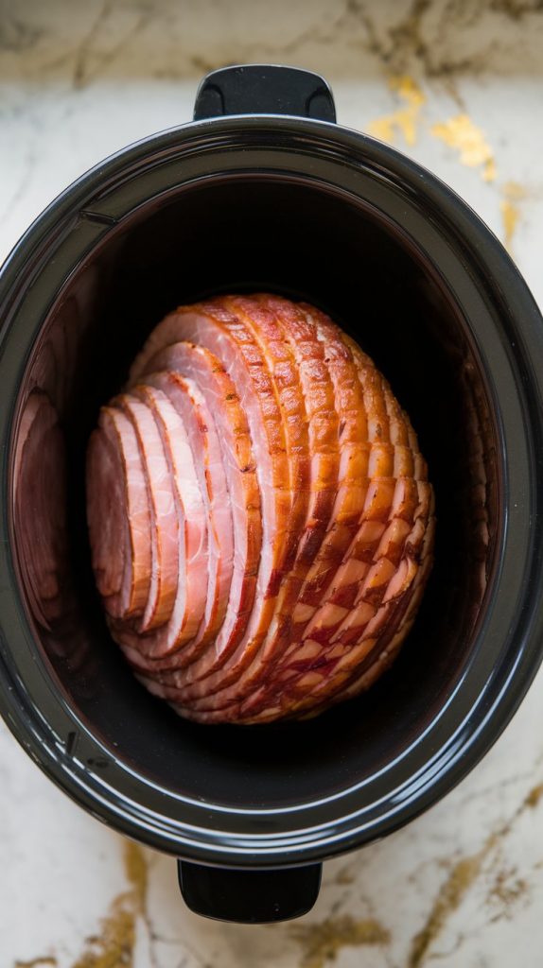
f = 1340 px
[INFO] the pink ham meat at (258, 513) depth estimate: 59.0 cm
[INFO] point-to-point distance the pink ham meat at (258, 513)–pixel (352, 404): 6.4 cm
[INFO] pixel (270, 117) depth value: 54.8 cm
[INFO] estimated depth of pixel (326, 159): 55.7 cm
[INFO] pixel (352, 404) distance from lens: 59.8 cm
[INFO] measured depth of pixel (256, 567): 59.3 cm
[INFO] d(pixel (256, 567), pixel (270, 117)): 19.2 cm
